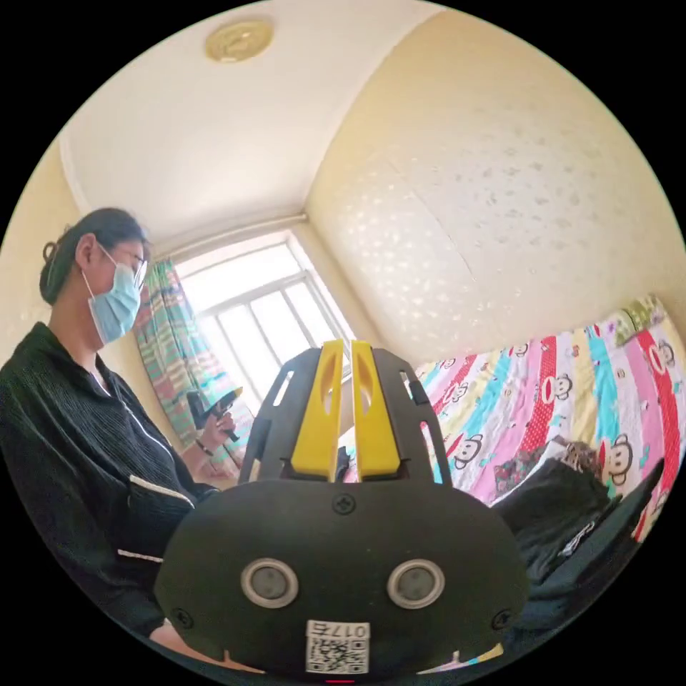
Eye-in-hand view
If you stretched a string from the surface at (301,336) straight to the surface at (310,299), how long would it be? about 45.8 centimeters
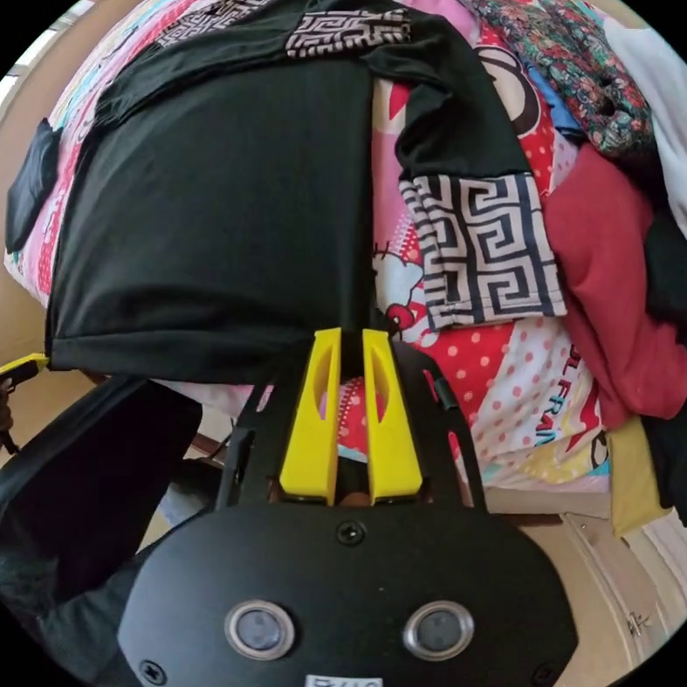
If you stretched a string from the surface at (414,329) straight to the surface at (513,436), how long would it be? about 13.5 centimeters
